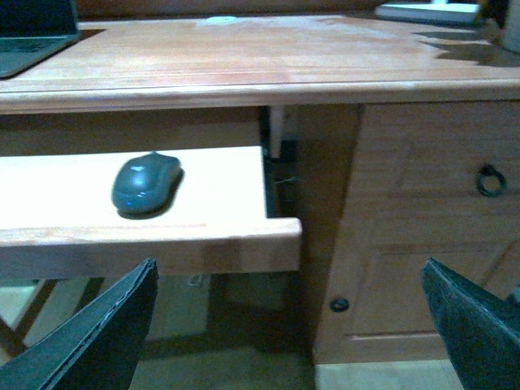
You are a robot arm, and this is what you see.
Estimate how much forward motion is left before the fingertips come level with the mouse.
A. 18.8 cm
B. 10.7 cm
A
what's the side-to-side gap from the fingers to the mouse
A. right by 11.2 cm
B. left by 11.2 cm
B
